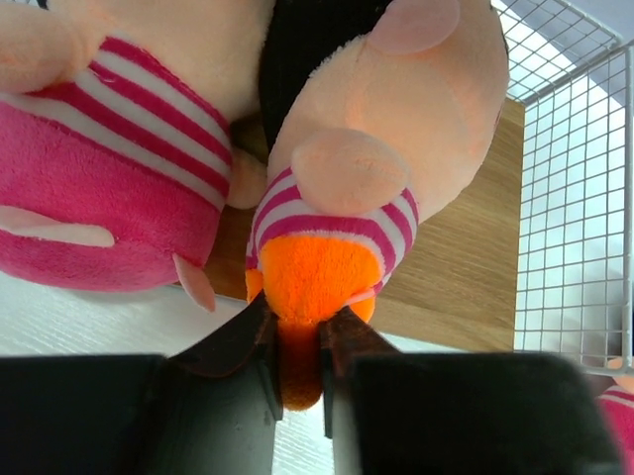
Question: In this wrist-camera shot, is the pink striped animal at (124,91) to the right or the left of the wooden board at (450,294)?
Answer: Left.

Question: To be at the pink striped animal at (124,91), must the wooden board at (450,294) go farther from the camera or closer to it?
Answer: Closer.

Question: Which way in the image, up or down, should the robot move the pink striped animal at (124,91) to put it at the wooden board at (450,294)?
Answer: Down.

